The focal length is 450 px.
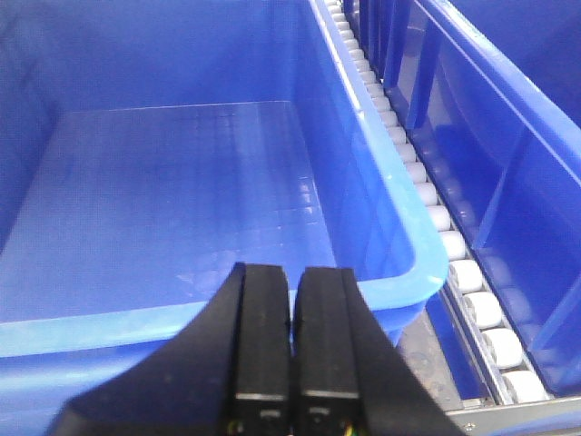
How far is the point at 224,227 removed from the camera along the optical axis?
436 mm

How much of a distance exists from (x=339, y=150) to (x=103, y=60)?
13.09 inches

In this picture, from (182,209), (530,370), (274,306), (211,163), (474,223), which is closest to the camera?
(274,306)

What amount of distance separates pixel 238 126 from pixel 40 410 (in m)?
0.398

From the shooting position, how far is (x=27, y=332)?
17.9 centimetres

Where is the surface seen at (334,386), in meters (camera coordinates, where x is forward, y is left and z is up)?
(0.079, -0.010, -0.033)

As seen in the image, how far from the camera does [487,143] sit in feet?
1.214

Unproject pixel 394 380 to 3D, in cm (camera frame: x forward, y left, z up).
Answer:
(8.0, -2.0, -3.2)

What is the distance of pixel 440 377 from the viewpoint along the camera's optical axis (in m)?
0.312

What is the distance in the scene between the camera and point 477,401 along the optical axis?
0.345 m

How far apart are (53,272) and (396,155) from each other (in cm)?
31.2

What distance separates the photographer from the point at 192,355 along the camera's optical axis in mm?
80

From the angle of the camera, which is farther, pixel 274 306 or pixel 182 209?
pixel 182 209

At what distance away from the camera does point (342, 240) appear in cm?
36.5

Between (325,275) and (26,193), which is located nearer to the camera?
(325,275)

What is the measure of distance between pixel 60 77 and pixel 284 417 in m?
0.555

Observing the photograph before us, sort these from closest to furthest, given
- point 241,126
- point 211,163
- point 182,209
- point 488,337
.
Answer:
point 488,337 < point 182,209 < point 211,163 < point 241,126

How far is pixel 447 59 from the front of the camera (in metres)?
0.421

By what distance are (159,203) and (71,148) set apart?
14.6cm

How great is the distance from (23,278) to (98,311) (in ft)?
0.265

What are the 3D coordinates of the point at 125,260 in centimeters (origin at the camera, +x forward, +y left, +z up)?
(40.7, 13.9, -5.6)

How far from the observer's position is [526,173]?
321 mm

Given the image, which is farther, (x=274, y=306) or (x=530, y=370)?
(x=530, y=370)
